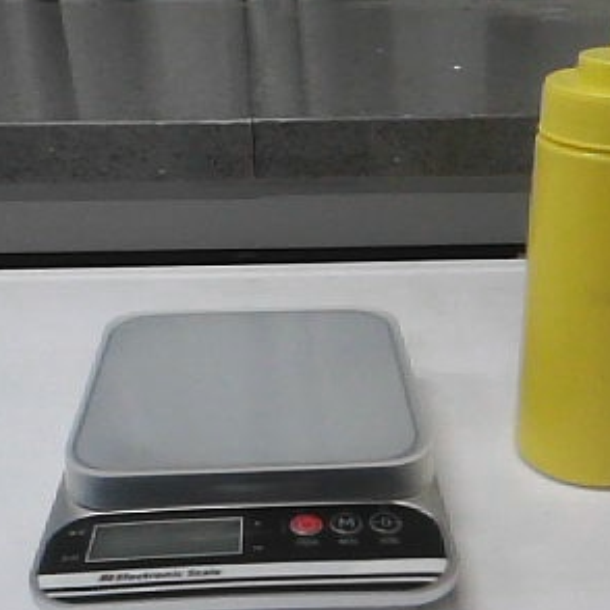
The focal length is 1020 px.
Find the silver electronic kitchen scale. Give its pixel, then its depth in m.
(245, 498), 0.378 m
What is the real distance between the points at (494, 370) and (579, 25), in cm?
88.5
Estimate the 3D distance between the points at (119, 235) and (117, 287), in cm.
5.7
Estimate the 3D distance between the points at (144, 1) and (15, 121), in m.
0.689
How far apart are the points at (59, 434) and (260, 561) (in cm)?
16.0
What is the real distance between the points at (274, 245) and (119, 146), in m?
0.121
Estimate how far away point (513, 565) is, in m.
0.378
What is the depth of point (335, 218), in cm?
67.3
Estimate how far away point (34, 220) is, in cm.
66.6
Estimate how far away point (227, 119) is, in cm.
62.8
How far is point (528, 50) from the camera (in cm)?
129.5
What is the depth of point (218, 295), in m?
0.617
